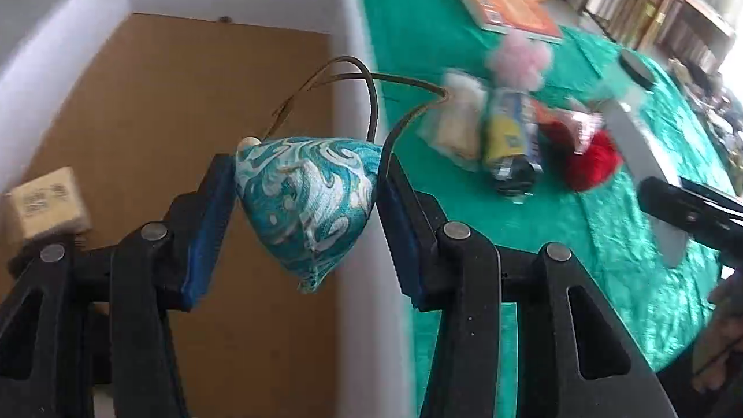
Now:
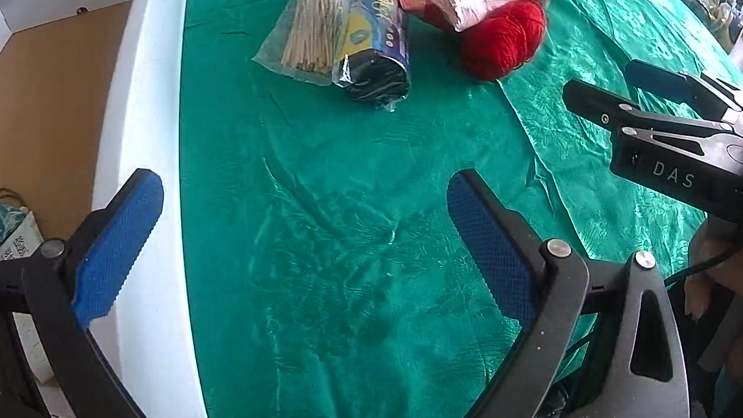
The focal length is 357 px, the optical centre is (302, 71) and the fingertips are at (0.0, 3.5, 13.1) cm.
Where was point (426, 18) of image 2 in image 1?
[546, 131]
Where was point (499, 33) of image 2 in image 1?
[597, 158]
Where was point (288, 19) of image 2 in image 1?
[441, 102]
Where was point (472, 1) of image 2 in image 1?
[586, 129]
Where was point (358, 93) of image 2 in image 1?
[502, 184]
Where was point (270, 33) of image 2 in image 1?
[426, 110]
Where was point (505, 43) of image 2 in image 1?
[597, 167]
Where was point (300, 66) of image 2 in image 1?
[452, 149]
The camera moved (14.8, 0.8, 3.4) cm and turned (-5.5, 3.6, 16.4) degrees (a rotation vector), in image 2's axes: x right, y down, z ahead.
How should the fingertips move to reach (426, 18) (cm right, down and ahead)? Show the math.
Same point in image 1: (546, 131)
Lens distortion: too large to triangulate
Estimated depth ≈ 32.8 cm
Right of the camera ≈ 11.9 cm
Down from the camera ≈ -5.2 cm
Offset = (right, down, depth) − fingertips = (11.9, -5.2, 32.8) − (0.0, 3.5, 13.1) = (11.9, -8.7, 19.7) cm
Between the fingers? no
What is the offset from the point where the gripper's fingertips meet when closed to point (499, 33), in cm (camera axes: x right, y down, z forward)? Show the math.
Same point in image 1: (597, 158)
Lens distortion: too large to triangulate
Estimated depth ≈ 28.3 cm
Right of the camera ≈ 17.6 cm
Down from the camera ≈ -3.5 cm
Offset = (right, down, depth) − fingertips = (17.6, -3.5, 28.3) − (0.0, 3.5, 13.1) = (17.6, -7.0, 15.2) cm
Between the fingers? no
